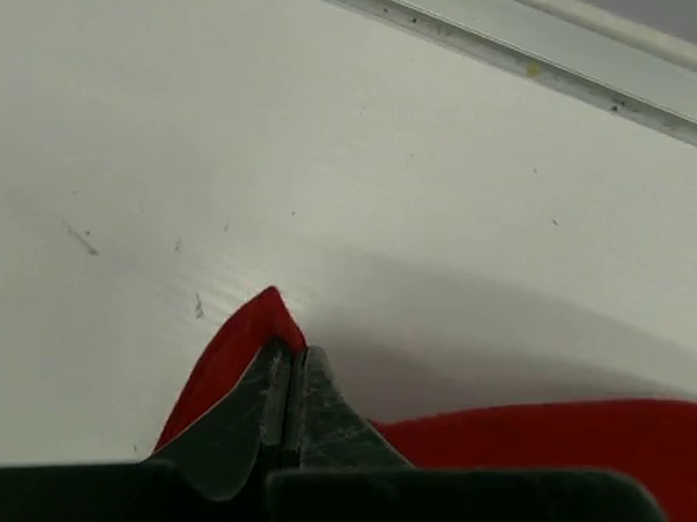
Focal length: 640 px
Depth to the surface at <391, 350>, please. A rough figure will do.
10 inches

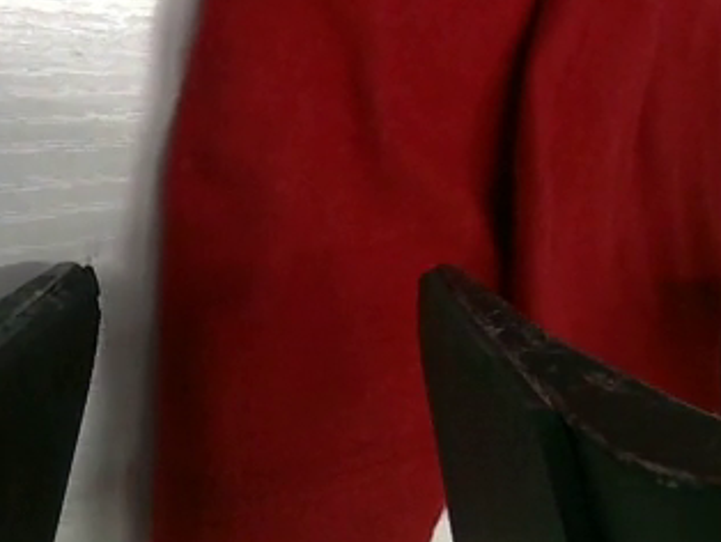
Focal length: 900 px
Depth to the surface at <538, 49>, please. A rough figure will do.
8 inches

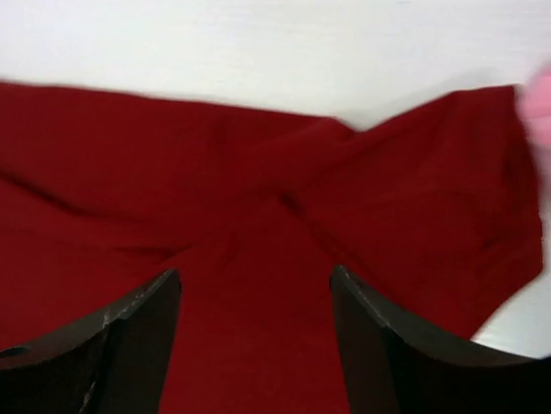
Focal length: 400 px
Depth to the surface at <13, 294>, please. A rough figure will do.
13 inches

